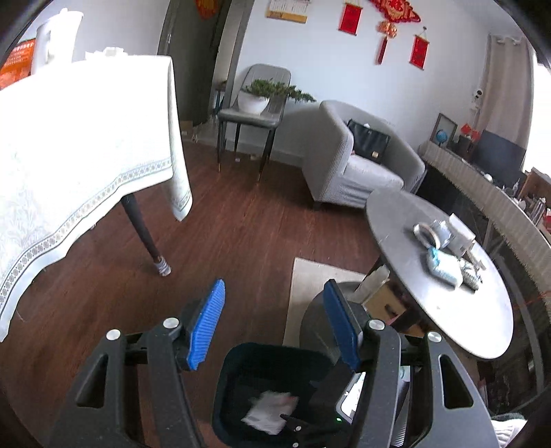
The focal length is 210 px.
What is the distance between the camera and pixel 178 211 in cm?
54.4

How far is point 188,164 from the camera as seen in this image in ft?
4.822

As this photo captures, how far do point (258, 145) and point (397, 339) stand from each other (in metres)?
1.865

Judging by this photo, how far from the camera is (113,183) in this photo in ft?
1.009

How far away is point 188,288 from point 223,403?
16.96 inches

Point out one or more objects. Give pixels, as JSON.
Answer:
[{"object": "cloth-covered table", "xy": [69, 165]}, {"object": "bin", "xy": [224, 385]}]

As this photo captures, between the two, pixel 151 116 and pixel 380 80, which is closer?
pixel 151 116

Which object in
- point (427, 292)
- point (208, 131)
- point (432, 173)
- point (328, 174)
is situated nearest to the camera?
point (427, 292)

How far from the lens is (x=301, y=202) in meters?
1.348

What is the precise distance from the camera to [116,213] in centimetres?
90.0

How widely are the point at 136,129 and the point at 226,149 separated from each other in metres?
1.597

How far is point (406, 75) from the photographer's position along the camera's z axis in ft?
3.652

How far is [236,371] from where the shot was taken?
0.485 m

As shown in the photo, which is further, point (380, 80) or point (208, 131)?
point (208, 131)

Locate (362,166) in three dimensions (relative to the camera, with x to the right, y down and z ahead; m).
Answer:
(0.504, -0.356, 1.099)

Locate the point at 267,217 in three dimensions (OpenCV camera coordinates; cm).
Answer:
(-3.3, -6.2, 114.9)

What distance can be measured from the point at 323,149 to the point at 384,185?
439mm

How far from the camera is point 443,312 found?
0.651 ft
